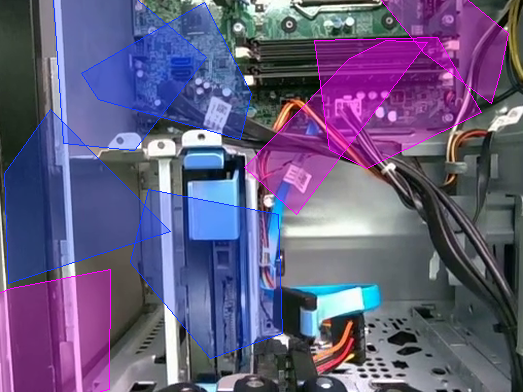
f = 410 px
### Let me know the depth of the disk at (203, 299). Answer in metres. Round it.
0.19

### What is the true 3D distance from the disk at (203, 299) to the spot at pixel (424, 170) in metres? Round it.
0.22

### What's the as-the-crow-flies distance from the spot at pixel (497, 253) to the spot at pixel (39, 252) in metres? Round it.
0.32

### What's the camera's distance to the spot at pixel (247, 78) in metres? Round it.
0.29

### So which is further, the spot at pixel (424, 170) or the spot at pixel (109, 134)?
spot at pixel (424, 170)

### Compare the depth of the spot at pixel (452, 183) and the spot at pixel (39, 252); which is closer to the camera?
spot at pixel (39, 252)

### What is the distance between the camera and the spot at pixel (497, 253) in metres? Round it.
0.32

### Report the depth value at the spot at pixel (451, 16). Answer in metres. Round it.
0.30

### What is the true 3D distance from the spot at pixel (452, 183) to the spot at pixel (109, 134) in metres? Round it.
0.24

